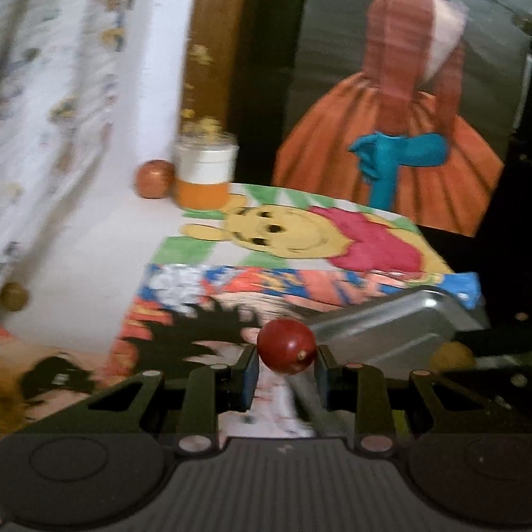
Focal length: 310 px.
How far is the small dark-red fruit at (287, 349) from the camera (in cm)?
15.2
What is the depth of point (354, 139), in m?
0.649
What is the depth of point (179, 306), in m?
0.261
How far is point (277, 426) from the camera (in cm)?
18.6
